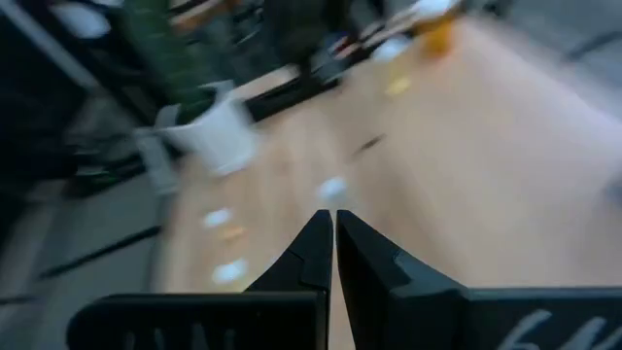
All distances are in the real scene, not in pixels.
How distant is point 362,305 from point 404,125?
30.1 cm

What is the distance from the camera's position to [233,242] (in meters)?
0.525

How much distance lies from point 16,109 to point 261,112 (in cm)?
328.7

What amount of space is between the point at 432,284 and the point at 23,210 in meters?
3.447

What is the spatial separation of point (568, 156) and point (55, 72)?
14.462 feet

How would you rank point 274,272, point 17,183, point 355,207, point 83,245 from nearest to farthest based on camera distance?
point 274,272, point 355,207, point 83,245, point 17,183

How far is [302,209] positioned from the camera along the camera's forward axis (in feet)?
1.698

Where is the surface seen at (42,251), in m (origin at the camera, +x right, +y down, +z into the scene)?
(-1.919, 0.554, 2.245)

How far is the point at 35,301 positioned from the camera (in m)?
1.945

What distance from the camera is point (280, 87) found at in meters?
0.756

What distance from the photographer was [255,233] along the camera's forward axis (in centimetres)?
52.1

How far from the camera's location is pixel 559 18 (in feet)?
6.134

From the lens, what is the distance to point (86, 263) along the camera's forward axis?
2008 mm

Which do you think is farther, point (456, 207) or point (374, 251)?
point (456, 207)

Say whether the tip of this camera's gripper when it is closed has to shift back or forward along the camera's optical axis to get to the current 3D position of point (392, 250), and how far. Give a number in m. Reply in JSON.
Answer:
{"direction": "back", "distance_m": 0.032}

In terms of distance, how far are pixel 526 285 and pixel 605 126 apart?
0.166 m

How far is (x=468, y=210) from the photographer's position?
26.6 centimetres

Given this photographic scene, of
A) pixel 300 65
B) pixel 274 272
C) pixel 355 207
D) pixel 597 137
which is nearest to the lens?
pixel 274 272

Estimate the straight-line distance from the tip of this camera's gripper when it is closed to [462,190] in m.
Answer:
0.211

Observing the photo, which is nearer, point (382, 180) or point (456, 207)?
point (456, 207)

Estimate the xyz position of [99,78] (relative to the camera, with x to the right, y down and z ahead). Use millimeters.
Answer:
(-406, -185, 605)

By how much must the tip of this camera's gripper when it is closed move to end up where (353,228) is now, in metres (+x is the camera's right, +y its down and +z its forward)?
(0.002, -0.003, -0.018)

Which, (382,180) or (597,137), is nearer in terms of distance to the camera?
(597,137)

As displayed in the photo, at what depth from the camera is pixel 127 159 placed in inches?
31.93

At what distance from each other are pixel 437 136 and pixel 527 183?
0.307 feet

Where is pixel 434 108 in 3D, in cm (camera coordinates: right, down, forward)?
(13.9, -7.3, 35.3)

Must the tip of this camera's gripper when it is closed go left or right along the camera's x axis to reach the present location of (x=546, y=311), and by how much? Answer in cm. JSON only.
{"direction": "right", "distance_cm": 1.7}
